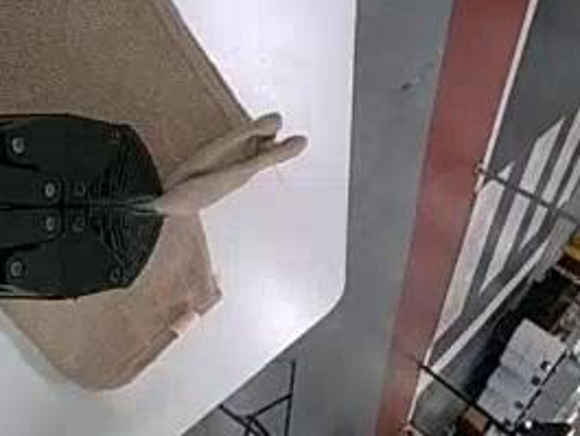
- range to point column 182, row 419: 0.64 meters
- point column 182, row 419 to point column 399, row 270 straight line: 2.82 meters
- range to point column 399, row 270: 3.30 meters
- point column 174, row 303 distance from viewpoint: 0.48 meters
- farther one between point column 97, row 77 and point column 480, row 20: point column 480, row 20
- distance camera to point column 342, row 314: 2.98 meters
